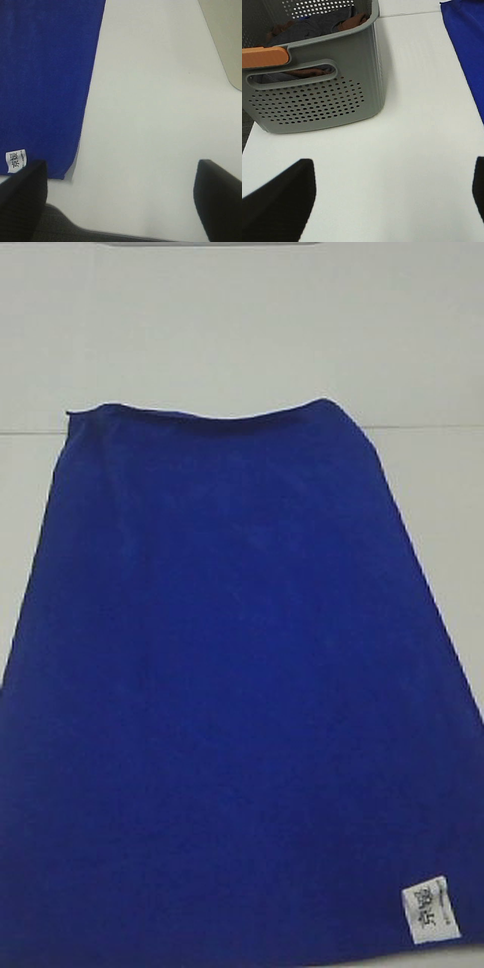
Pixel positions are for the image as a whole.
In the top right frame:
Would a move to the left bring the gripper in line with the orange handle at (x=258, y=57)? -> yep
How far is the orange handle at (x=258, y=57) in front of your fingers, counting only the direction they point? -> approx. 8.1 inches
